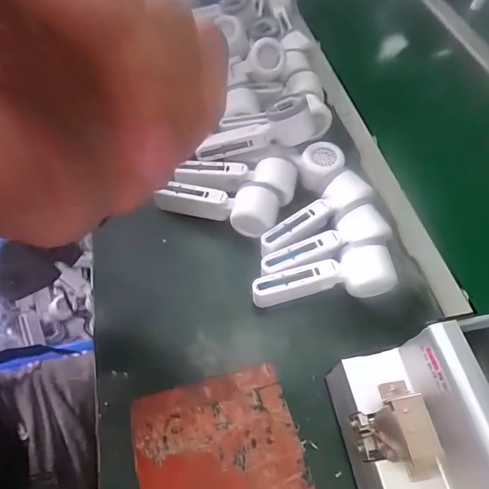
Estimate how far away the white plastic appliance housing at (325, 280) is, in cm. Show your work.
Opposite edges: (252, 299), (393, 264)
Actual size ≈ 17.3 cm
Apparent size = sqrt((393 - 252)^2 + (299 - 264)^2) = 145 px
Focal length ≈ 380 px
Distance from the camera = focal length * actual size / apparent size = 380 * 17.3 / 145 = 45.3 cm
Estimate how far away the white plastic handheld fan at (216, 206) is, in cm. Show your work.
Opposite edges: (158, 190), (273, 226)
Actual size ≈ 15.7 cm
Apparent size = sqrt((273 - 158)^2 + (226 - 190)^2) = 121 px
Distance from the camera = focal length * actual size / apparent size = 380 * 15.7 / 121 = 49.3 cm
